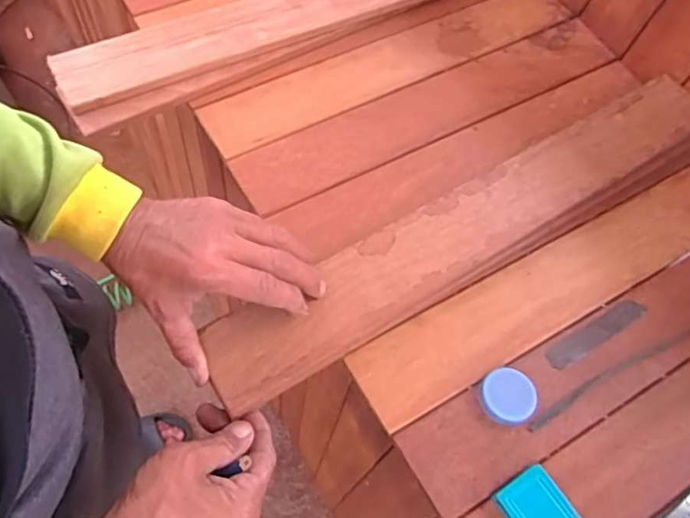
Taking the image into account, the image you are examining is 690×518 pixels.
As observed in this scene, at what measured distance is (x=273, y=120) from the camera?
0.535 metres

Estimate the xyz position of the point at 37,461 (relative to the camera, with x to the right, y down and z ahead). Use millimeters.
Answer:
(-162, 106, 301)

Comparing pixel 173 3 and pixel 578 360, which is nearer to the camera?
pixel 578 360

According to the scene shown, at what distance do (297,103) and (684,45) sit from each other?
367 mm

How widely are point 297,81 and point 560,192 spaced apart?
26.1 centimetres

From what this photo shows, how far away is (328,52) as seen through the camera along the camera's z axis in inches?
22.69

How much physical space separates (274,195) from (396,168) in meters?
0.113

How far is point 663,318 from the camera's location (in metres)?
0.475

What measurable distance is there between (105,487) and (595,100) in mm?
549

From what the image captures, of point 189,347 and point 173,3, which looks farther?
point 173,3

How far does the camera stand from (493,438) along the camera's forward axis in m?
0.417

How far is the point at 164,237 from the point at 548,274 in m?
0.307

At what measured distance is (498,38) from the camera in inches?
24.04

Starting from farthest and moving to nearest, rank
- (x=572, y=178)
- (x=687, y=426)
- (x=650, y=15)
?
1. (x=650, y=15)
2. (x=572, y=178)
3. (x=687, y=426)

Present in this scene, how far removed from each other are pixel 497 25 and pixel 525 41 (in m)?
0.035

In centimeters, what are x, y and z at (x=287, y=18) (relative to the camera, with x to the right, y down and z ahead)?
(-5.7, -23.4, 56.5)

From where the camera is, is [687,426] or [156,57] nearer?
[687,426]

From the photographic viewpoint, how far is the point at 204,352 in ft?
1.292

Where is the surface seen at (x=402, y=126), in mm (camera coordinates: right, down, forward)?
(54, -123, 546)

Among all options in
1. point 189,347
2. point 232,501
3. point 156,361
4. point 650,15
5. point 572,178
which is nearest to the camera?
point 232,501

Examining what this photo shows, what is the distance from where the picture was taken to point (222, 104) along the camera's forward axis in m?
0.538

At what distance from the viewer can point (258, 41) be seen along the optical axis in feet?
1.807

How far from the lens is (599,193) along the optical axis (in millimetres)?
512
